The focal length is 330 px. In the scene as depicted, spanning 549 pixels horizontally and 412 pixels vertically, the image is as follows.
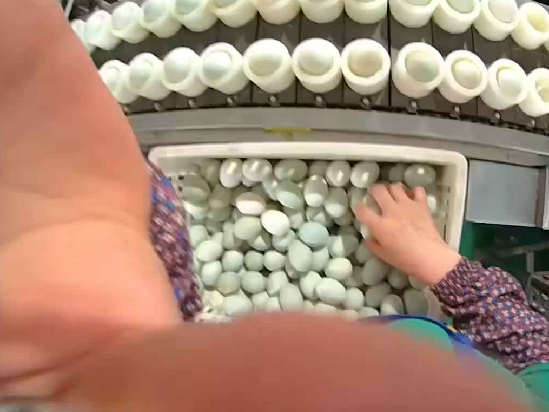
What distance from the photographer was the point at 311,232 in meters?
0.536

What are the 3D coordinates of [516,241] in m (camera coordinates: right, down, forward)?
(1.033, 0.139, 1.140)

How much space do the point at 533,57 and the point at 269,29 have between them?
0.410 meters

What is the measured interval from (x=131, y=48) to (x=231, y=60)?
22.5 cm

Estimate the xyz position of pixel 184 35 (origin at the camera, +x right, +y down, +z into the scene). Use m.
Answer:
(-0.150, -0.273, 0.468)

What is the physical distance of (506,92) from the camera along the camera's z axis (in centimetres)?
32.9

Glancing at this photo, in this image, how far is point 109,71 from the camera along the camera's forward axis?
0.452 meters

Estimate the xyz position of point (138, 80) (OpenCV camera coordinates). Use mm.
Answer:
(-199, -181, 429)

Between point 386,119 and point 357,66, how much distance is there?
9.7cm

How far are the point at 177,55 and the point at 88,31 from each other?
0.218m

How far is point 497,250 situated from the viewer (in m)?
1.122

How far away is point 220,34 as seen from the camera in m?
0.457

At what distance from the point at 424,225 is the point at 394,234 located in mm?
43

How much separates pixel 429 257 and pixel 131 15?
1.837 ft

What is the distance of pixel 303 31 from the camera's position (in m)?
0.431

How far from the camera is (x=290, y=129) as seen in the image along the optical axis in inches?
18.70

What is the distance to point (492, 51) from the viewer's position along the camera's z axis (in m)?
0.370

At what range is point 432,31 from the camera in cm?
39.0
